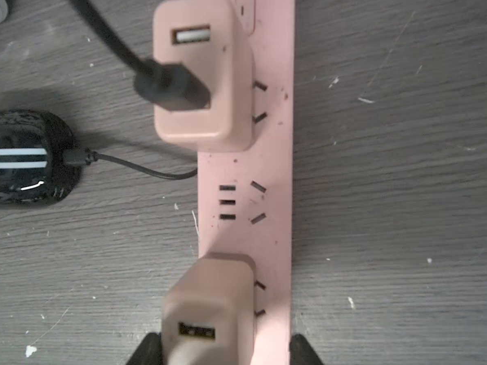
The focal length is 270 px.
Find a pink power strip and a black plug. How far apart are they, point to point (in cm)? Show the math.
Pink power strip: pixel (245, 226), depth ~ 11.9 cm
Black plug: pixel (172, 87), depth ~ 7.5 cm
Offset across the image ~ 4.6 cm
Depth offset = 11.9 - 7.5 = 4.4 cm
Distance = sqrt(offset across the image**2 + depth offset**2) = sqrt(4.6**2 + 4.4**2) = 6.4 cm
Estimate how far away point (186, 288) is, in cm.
9.1
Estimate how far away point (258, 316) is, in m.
0.119
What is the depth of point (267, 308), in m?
0.119
